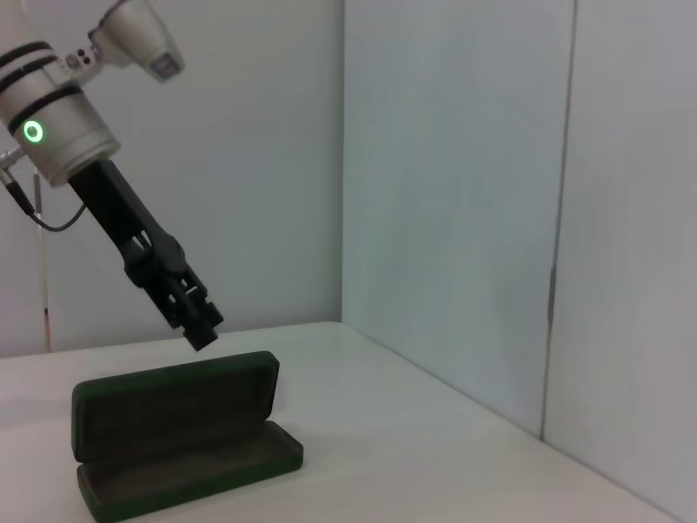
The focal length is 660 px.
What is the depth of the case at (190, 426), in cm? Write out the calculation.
Real span ≈ 15.4 cm
Edge pixels: (76, 458), (273, 404)
Span in pixels = √((273 - 76)² + (458 - 404)²) = 204 px
Distance = focal length × real span / span in pixels = 660 × 15.4 / 204 = 49.8 cm
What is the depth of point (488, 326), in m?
0.636
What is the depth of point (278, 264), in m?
0.885
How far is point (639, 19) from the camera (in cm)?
46.8
